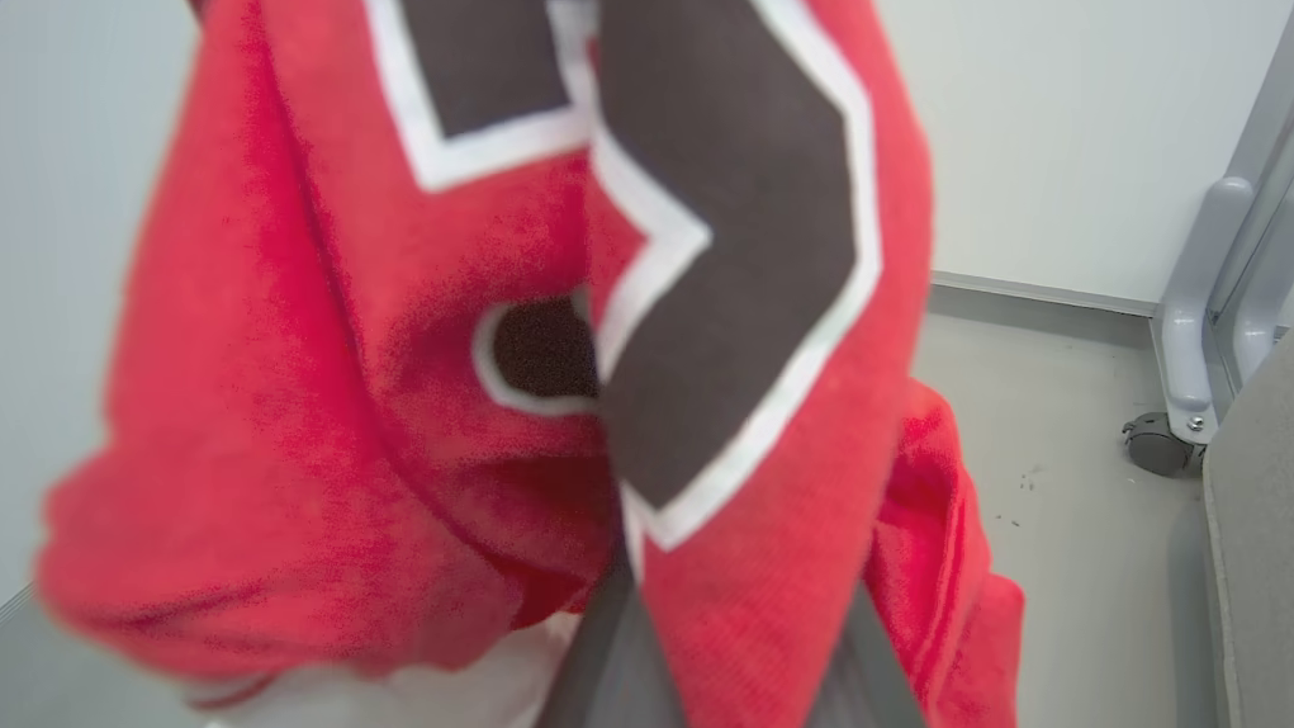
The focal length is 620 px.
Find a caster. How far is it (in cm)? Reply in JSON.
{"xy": [1160, 452], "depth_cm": 59.5}
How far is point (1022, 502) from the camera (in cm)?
59.9
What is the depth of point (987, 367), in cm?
74.5
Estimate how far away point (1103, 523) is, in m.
0.573
